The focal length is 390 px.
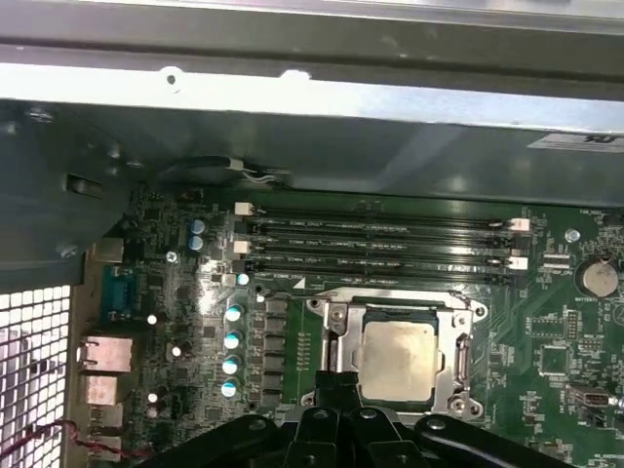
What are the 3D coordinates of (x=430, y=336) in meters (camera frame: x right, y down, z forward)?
(0.066, 0.054, 0.211)

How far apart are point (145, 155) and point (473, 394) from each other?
0.693 ft

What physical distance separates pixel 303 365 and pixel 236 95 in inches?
6.93

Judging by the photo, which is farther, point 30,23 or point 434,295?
point 434,295

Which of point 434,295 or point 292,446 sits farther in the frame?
point 434,295

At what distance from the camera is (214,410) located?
0.709 feet

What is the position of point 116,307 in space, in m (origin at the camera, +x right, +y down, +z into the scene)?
(-0.104, 0.037, 0.208)

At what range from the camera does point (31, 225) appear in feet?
0.404

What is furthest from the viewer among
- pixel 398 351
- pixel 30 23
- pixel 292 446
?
pixel 398 351

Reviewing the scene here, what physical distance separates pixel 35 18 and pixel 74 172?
0.071 m

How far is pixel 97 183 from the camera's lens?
0.482ft

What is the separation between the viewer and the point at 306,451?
0.294ft

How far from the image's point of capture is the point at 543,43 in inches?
2.78

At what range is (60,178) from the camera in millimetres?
126

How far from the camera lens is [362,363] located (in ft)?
0.691

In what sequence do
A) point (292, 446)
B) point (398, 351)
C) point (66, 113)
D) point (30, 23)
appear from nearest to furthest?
point (30, 23), point (292, 446), point (66, 113), point (398, 351)

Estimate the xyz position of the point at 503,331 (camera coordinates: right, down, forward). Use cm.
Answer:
(11.1, 5.3, 22.0)

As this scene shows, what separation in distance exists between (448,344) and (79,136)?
19.7 cm

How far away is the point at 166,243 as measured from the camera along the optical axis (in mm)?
218

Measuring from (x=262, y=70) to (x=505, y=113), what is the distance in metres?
0.046

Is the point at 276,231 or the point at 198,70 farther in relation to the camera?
the point at 276,231

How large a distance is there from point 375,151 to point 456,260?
106 mm

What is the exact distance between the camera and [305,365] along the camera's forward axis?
0.713ft
